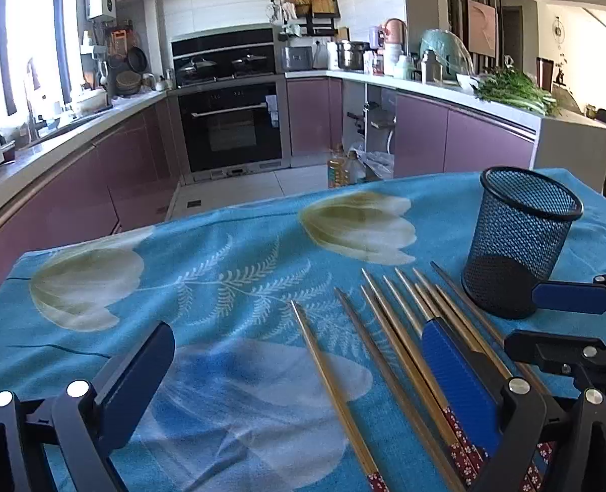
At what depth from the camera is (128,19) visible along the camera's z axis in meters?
1.845

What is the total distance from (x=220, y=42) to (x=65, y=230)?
7.385 ft

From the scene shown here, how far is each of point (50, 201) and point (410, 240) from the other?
781mm

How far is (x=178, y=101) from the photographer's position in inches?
78.68

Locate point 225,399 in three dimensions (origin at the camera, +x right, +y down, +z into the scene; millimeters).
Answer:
(-47, 95, 171)

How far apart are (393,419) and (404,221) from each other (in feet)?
0.735

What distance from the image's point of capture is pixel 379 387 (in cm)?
17.5

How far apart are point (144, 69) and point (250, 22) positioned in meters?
1.018

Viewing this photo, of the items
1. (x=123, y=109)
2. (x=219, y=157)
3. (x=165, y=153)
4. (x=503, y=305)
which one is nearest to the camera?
(x=503, y=305)

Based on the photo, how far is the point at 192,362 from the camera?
19.4 cm

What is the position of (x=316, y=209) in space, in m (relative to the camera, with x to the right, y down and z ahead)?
(0.015, -0.040, 0.335)

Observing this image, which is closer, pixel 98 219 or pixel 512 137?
pixel 512 137

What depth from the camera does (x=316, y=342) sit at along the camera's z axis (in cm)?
20.8

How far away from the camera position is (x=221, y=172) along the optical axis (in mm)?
2383

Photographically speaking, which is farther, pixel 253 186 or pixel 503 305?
pixel 253 186

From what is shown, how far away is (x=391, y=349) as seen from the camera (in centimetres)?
19.8

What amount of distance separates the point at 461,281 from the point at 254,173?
2.338 m

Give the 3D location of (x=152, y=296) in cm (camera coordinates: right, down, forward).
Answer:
(-13.1, 4.5, 24.7)

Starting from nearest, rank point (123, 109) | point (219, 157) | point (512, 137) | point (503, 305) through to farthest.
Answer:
1. point (503, 305)
2. point (512, 137)
3. point (123, 109)
4. point (219, 157)

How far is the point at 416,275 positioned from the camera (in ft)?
0.848

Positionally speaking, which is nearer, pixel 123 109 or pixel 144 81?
pixel 123 109

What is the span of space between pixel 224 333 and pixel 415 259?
18.1 centimetres

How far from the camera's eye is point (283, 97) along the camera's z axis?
2.157 m
